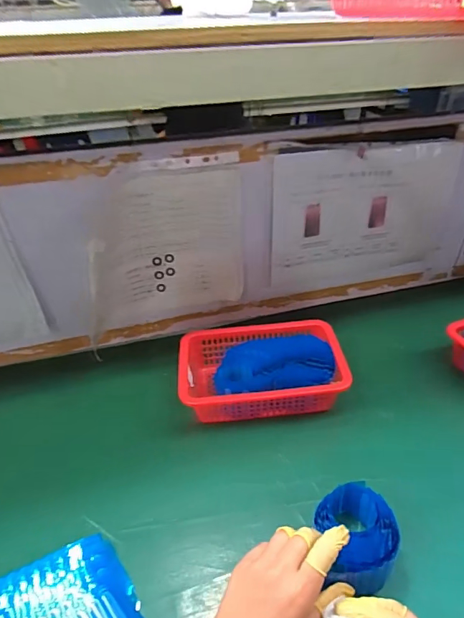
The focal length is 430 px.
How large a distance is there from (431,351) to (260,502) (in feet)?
1.276

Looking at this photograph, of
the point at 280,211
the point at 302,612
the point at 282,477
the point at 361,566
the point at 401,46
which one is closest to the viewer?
the point at 302,612

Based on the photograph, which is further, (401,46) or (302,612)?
(401,46)

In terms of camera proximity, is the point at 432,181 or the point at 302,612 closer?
the point at 302,612

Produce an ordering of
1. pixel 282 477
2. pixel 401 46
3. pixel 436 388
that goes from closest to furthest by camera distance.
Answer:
pixel 401 46, pixel 282 477, pixel 436 388

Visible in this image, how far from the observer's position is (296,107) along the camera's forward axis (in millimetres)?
605

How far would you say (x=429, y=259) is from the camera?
827mm

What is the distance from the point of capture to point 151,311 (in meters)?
0.728

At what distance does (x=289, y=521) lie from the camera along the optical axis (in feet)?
1.477

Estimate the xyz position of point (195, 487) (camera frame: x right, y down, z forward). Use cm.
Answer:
(-4.5, 22.3, 51.5)

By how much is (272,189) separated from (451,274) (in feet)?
1.474

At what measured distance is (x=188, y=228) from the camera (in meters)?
0.659

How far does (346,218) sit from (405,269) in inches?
7.42

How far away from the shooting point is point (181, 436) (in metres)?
0.586

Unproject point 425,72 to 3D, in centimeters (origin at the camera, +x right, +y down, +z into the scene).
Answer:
(19.4, -23.0, 45.3)

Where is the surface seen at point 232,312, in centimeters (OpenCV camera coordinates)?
(0.3, 1.0, 77.2)

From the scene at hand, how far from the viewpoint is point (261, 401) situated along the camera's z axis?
55.6cm

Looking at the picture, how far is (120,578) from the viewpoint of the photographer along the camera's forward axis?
1.293 feet

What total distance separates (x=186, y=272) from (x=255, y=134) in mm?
222

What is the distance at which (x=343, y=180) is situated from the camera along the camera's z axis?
26.71 inches

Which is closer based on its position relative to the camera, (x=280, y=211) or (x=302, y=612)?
(x=302, y=612)

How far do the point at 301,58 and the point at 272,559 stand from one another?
1.492 feet

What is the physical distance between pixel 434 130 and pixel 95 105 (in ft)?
1.653
